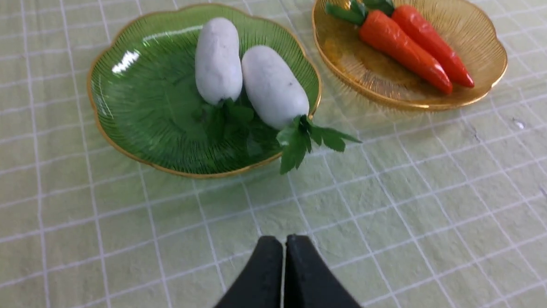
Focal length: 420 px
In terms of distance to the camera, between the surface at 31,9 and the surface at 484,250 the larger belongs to the surface at 31,9.
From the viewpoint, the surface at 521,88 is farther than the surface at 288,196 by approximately 12 centimeters.
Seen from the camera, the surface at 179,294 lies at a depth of 37 centimeters.
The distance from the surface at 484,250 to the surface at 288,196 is 20 centimeters.
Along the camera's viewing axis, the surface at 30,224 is 40 centimeters out.
